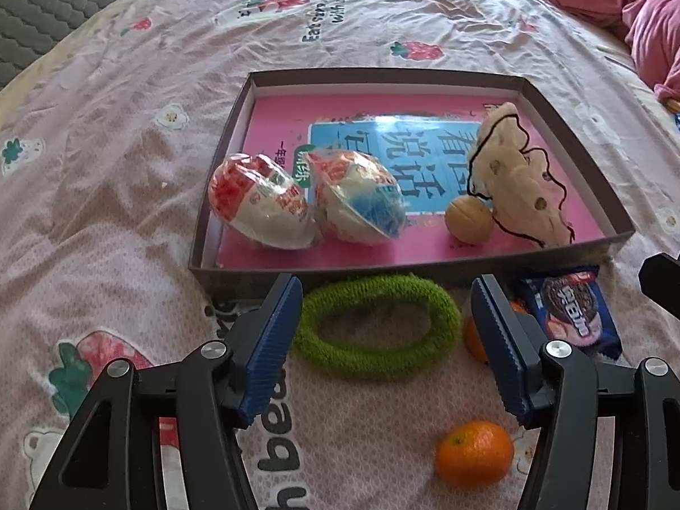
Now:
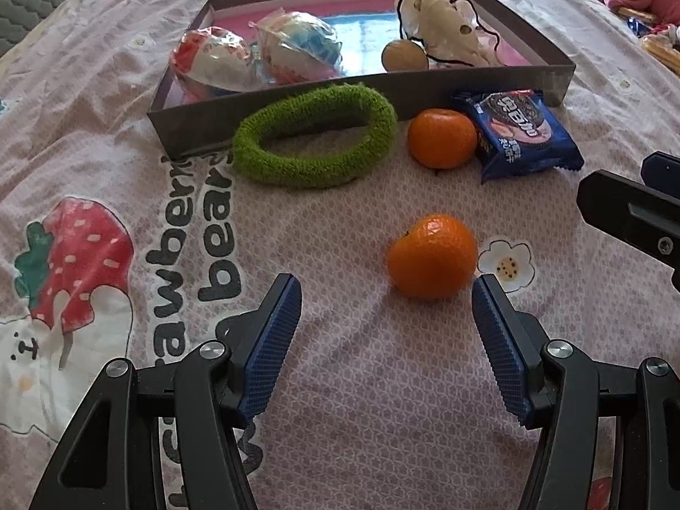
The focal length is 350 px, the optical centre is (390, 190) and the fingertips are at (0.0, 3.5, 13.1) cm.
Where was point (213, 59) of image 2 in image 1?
[263, 217]
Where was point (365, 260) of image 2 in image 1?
[414, 447]
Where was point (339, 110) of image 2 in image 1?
[404, 306]
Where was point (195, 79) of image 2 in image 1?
[240, 231]
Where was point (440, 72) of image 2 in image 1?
[508, 255]
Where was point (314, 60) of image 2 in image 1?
[379, 233]
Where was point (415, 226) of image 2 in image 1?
[462, 426]
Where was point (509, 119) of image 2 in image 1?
[565, 314]
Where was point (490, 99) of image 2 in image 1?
[551, 289]
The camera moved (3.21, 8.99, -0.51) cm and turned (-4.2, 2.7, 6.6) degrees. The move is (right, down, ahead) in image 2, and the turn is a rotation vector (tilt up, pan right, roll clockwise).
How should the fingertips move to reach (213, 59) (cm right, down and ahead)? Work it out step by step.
Same point in image 1: (263, 217)
Lens distortion: too large to triangulate
Estimated depth ≈ 18.7 cm
Right of the camera ≈ -11.0 cm
Down from the camera ≈ -8.2 cm
From the fingertips = (right, down, depth) - fingertips = (-11.0, -8.2, 18.7) - (0.0, 3.5, 13.1) = (-11.0, -11.7, 5.6) cm
Would the fingertips close on that exact spot? no
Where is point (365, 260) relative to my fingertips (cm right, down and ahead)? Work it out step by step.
Same point in image 1: (414, 447)
Lens distortion: too large to triangulate
Estimated depth ≈ 16.0 cm
Right of the camera = (x - centre x) · depth / focal length = (365 - 390) · 16.0 / 350 = -1.1 cm
Down from the camera = (y - centre y) · depth / focal length = (260 - 190) · 16.0 / 350 = 3.2 cm
From the fingertips = (right, down, depth) - fingertips = (-1.1, 3.2, 16.0) - (0.0, 3.5, 13.1) = (-1.1, -0.3, 2.9) cm
Would the fingertips close on that exact spot? no
